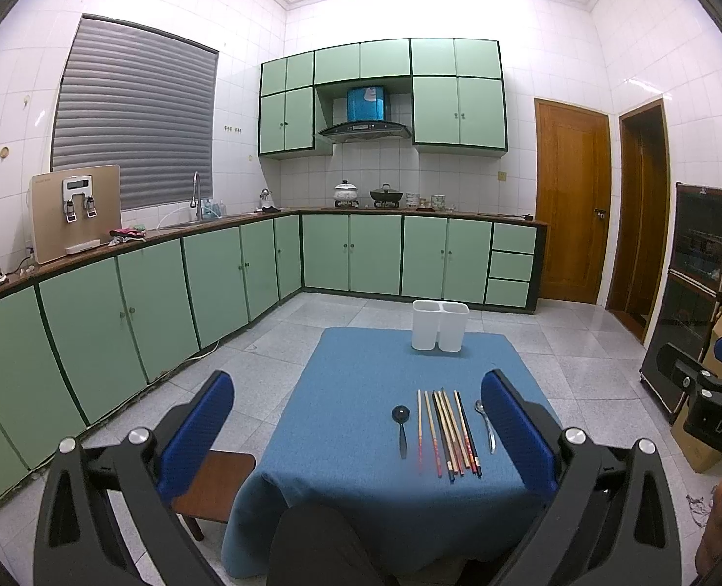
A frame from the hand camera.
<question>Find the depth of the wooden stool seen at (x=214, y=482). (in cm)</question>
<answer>62.2</answer>
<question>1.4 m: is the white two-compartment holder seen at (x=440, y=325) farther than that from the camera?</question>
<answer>No</answer>
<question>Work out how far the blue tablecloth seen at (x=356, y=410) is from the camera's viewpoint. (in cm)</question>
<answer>58.4</answer>
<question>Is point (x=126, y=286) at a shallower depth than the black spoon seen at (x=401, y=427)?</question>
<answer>No</answer>
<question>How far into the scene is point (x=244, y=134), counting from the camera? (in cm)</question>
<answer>244.3</answer>
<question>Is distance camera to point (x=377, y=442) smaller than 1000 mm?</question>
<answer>Yes</answer>
